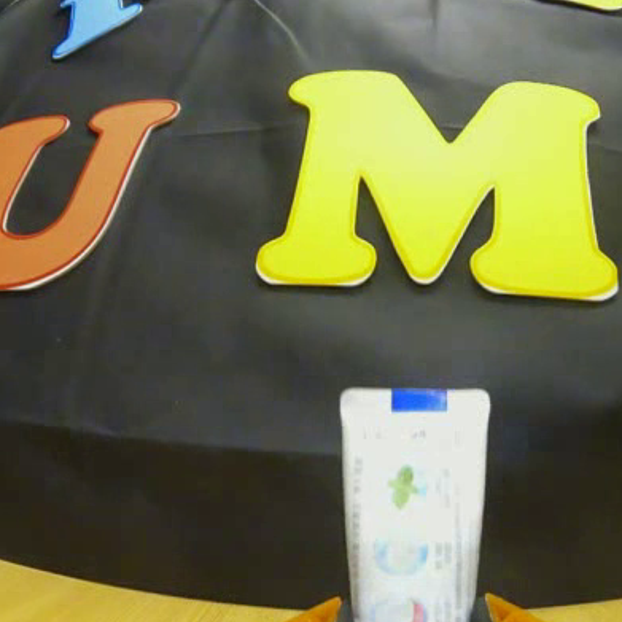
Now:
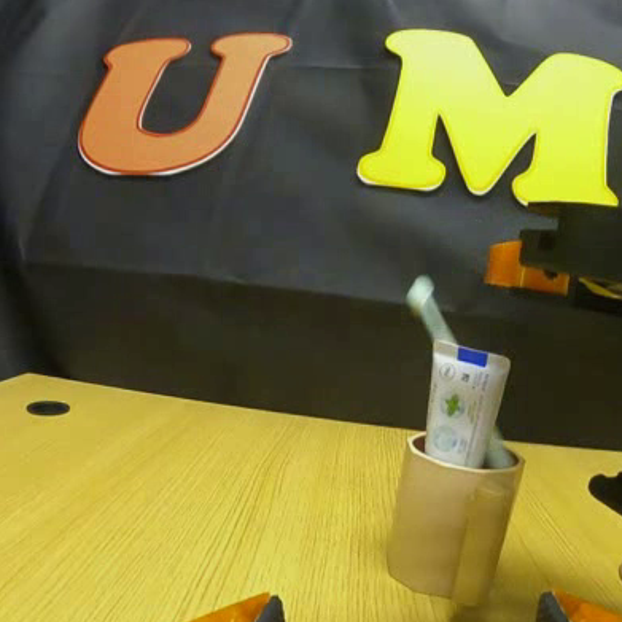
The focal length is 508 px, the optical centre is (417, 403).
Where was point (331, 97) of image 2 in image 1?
[225, 170]
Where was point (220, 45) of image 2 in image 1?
[99, 119]
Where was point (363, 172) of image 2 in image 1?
[264, 267]
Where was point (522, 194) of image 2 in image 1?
[485, 276]
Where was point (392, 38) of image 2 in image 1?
[298, 86]
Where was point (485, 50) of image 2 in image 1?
[416, 88]
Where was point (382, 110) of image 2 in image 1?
[287, 179]
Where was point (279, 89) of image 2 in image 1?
[161, 167]
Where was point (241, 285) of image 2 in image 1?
[112, 436]
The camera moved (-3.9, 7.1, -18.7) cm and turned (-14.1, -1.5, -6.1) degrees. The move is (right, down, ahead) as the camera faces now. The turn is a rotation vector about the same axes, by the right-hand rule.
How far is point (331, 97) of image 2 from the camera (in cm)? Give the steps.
Same point in image 1: (225, 170)
Lens distortion: too large to triangulate
Depth by eye ≈ 54.9 cm
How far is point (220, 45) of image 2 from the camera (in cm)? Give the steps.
Same point in image 1: (99, 119)
Lens distortion: too large to triangulate
Depth by eye ≈ 51.0 cm
